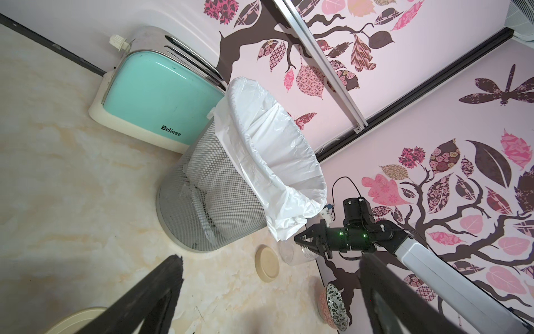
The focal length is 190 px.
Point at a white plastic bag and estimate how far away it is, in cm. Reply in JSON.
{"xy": [269, 152], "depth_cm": 47.5}
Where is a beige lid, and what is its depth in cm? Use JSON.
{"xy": [267, 266], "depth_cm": 52.3}
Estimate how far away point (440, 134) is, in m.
0.691
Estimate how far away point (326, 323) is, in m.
0.616
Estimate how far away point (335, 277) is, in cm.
78.3
